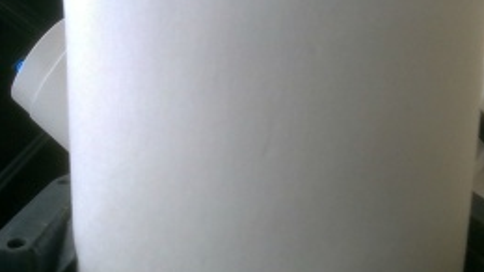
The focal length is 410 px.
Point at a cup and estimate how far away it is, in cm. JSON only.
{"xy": [274, 172], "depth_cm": 5.1}
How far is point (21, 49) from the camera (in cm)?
156.4
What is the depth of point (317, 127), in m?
0.050
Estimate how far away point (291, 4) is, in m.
0.047
